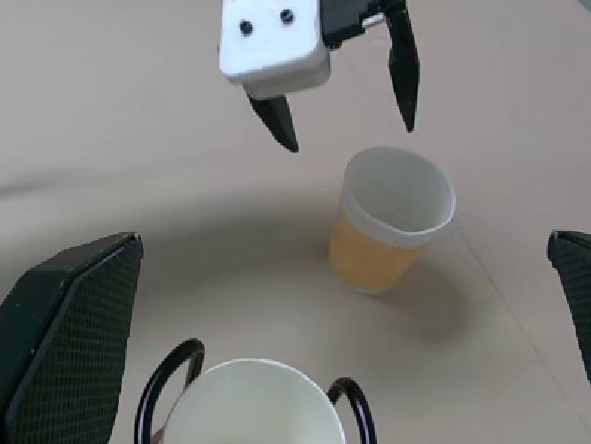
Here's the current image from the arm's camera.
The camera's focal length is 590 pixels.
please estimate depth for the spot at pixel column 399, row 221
39.6 centimeters.
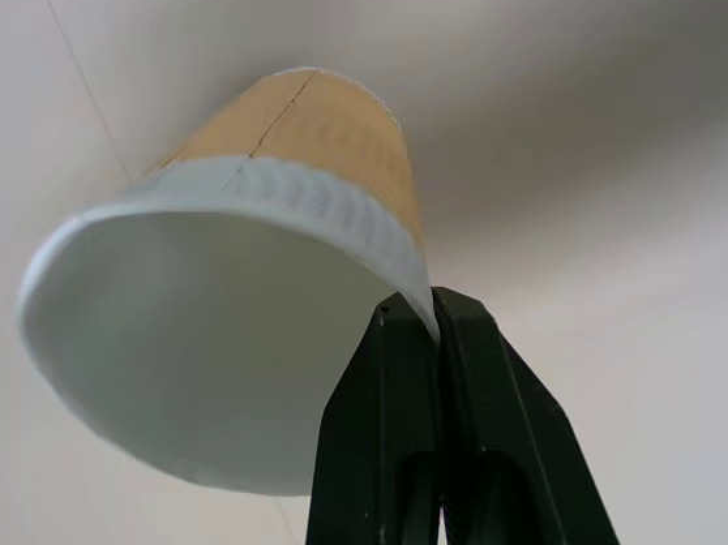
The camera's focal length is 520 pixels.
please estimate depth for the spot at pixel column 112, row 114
23.0 centimeters.
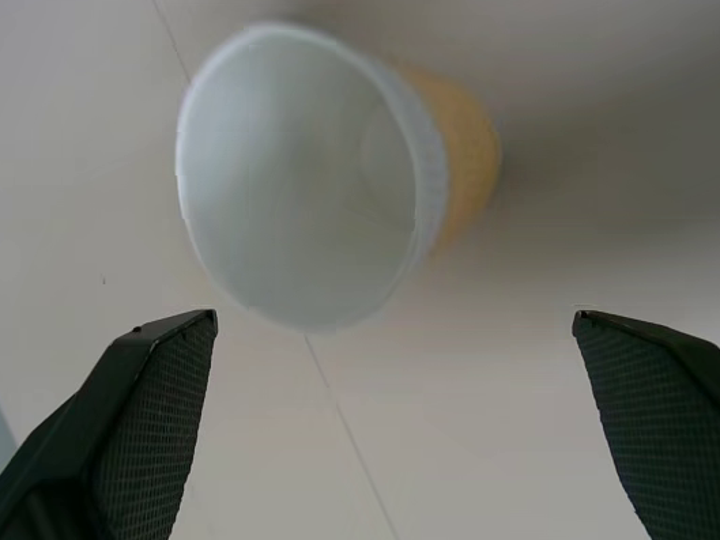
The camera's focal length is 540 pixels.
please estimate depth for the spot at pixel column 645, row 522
8.3 centimeters.
